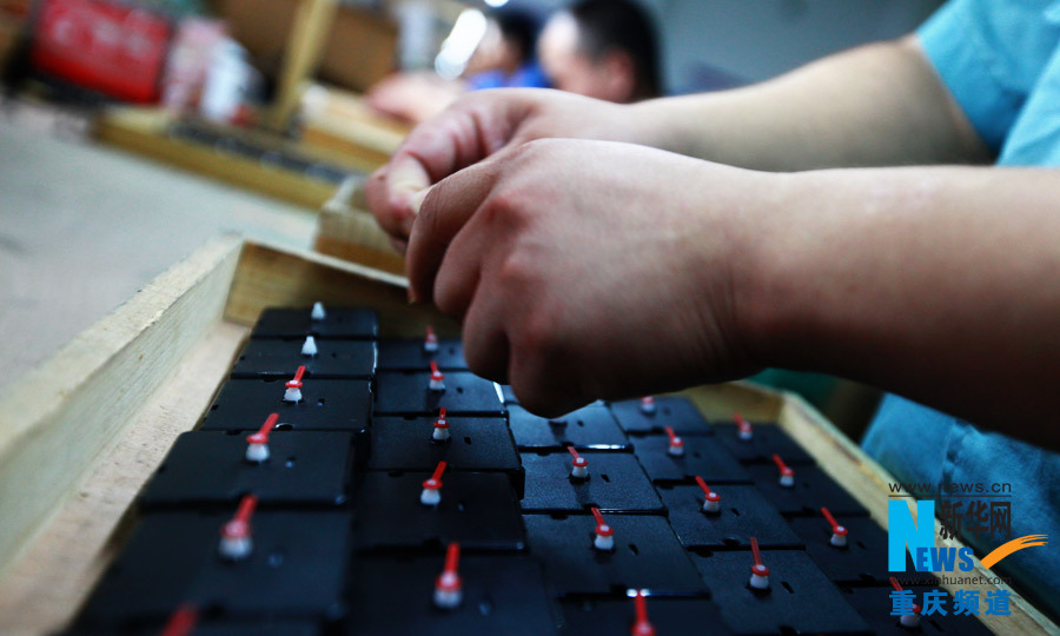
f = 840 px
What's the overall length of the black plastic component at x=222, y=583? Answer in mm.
56 millimeters
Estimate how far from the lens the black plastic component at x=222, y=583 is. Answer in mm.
187 millimeters
